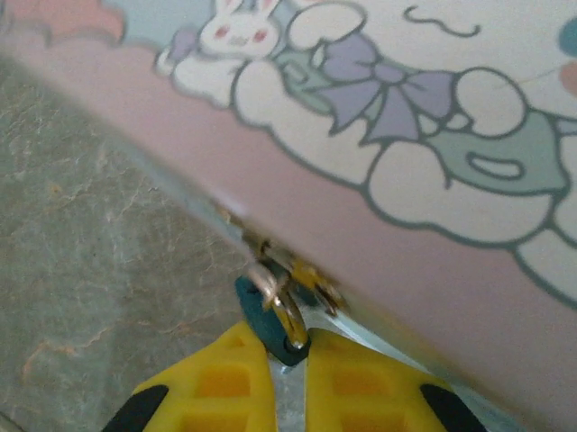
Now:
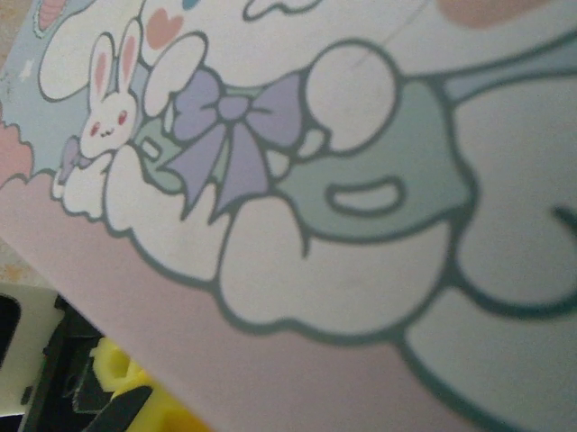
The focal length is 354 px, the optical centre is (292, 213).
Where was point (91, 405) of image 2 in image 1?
out of view
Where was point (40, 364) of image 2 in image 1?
out of view
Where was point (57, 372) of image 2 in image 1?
out of view
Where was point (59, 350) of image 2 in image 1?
out of view
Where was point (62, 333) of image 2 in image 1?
out of view
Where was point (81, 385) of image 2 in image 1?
out of view
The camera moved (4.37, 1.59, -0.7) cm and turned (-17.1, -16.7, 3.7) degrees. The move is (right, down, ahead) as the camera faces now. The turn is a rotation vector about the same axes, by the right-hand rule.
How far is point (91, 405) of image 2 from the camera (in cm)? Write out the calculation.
In image 1: out of view, so can't triangulate
Depth ≈ 12.7 cm
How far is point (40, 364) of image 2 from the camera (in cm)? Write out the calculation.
In image 1: out of view, so can't triangulate
Depth ≈ 14.9 cm
